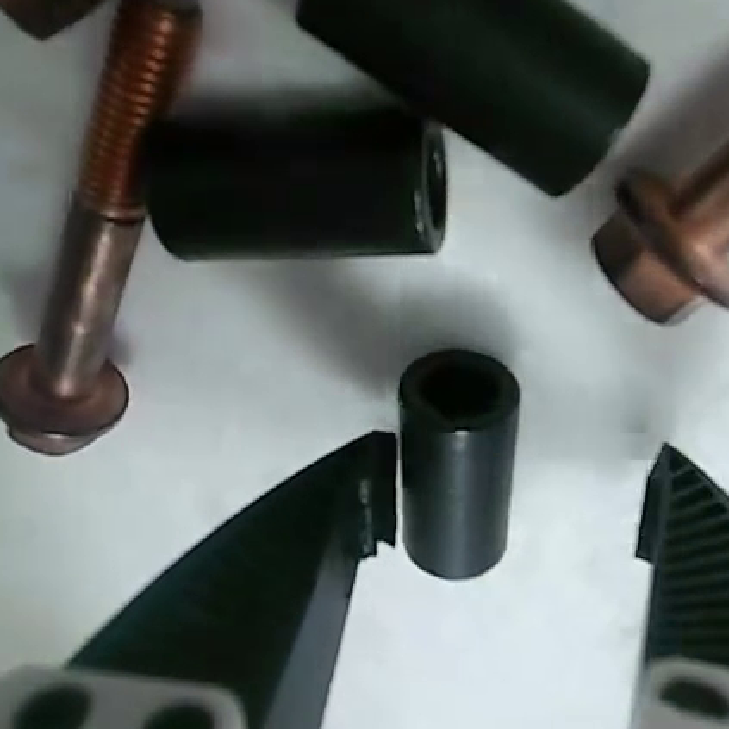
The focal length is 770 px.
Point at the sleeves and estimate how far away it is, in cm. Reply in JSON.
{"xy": [290, 186], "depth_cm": 9.0}
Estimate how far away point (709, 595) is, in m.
0.092
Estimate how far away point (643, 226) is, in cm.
8.8
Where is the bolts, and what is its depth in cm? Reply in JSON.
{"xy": [100, 245], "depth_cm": 10.7}
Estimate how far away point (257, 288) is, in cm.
11.7
